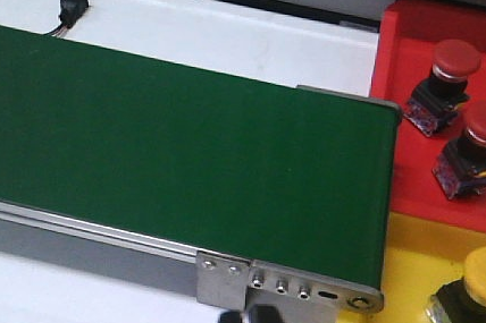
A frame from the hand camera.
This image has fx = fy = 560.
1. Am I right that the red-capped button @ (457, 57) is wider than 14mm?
yep
